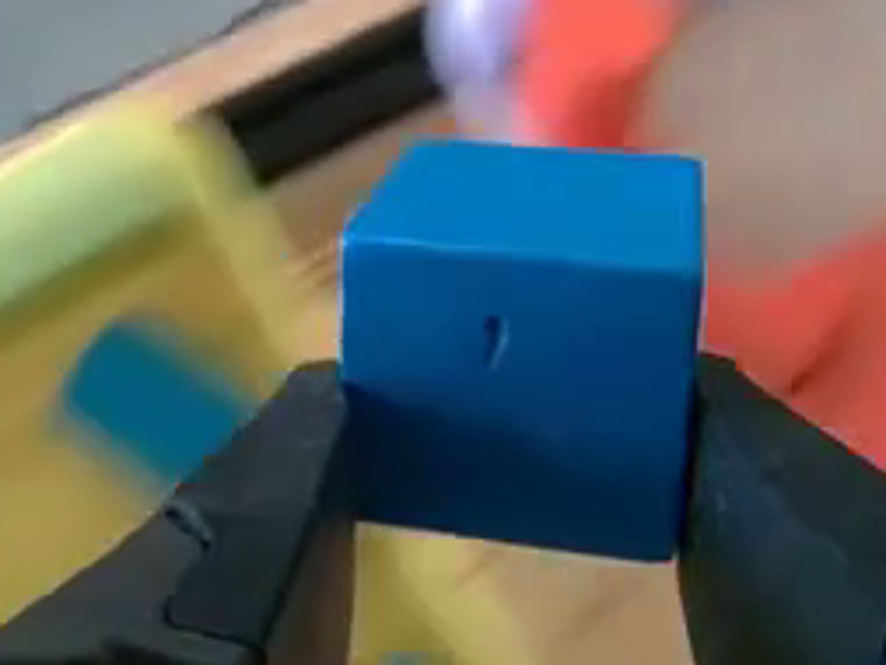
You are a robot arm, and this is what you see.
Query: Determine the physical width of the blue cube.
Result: 2.8 centimeters
